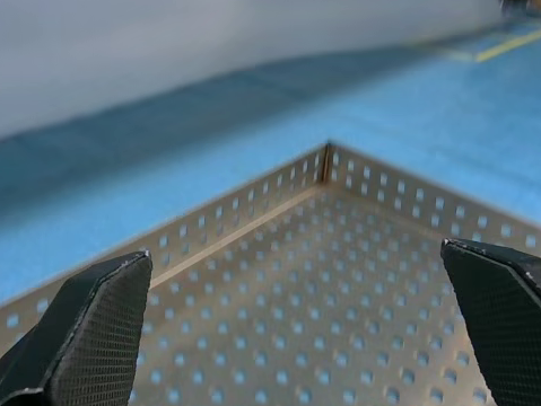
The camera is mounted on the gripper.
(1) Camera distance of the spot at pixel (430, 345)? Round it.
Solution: The range from the camera to the spot at pixel (430, 345) is 25 centimetres.
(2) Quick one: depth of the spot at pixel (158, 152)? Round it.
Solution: From where the picture was taken, the spot at pixel (158, 152) is about 44 centimetres away.
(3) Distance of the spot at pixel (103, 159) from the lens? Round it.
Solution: The distance between the camera and the spot at pixel (103, 159) comes out to 42 centimetres.
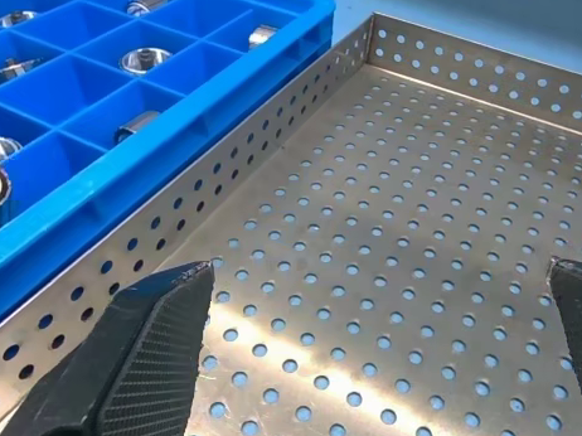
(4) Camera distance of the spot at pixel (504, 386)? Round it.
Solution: The range from the camera to the spot at pixel (504, 386) is 21 centimetres.
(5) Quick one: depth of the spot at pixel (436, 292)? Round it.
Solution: From where the picture was taken, the spot at pixel (436, 292) is about 25 centimetres away.
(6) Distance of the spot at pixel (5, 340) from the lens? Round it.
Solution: The distance between the camera and the spot at pixel (5, 340) comes out to 18 centimetres.
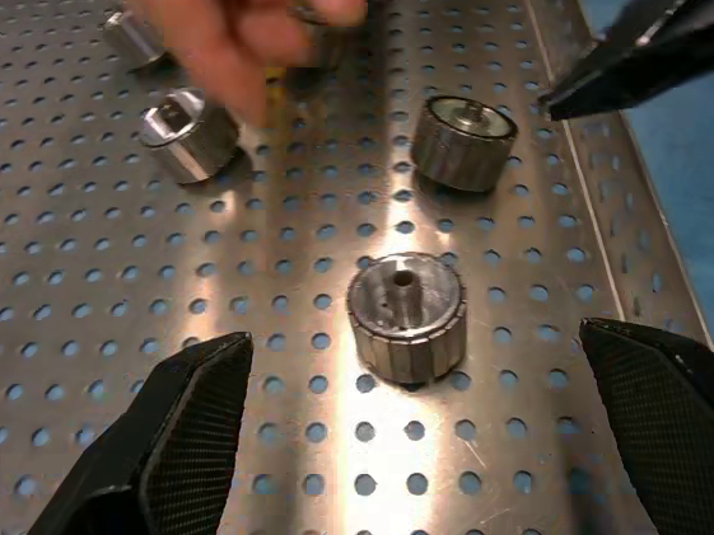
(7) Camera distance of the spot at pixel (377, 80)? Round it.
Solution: The range from the camera to the spot at pixel (377, 80) is 22 centimetres.
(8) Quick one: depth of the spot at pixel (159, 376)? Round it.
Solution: From where the picture was taken, the spot at pixel (159, 376) is about 8 centimetres away.
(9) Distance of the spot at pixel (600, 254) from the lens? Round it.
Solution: The distance between the camera and the spot at pixel (600, 254) comes out to 17 centimetres.
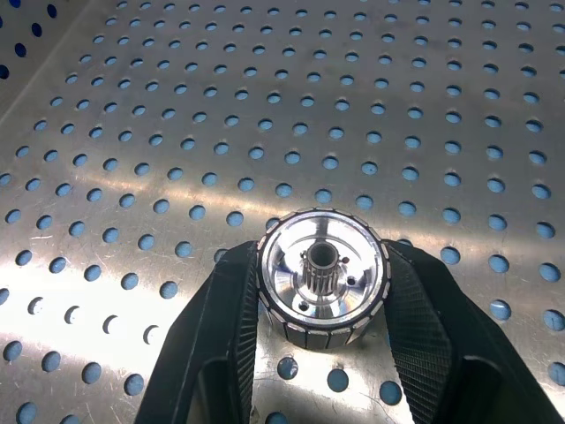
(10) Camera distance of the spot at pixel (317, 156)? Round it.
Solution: The range from the camera to the spot at pixel (317, 156) is 16 centimetres.
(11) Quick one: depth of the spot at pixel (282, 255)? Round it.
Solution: From where the picture was taken, the spot at pixel (282, 255) is about 10 centimetres away.
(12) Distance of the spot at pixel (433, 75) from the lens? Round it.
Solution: The distance between the camera and the spot at pixel (433, 75) comes out to 17 centimetres.
